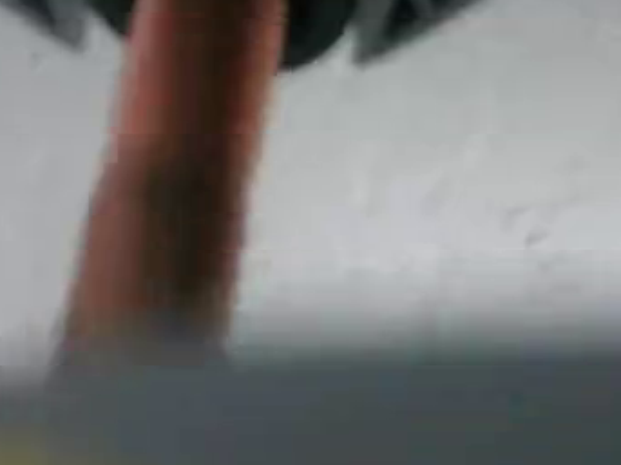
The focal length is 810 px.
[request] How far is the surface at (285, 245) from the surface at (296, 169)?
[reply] 25 mm
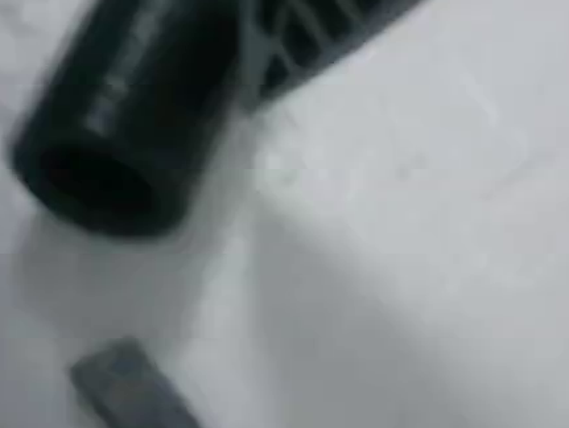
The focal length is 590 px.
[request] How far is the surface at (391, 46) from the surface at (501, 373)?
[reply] 90 mm
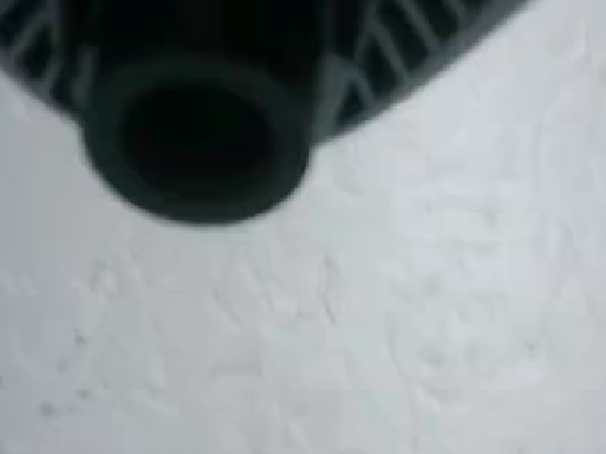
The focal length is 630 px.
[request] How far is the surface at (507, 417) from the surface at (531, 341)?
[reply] 35 mm
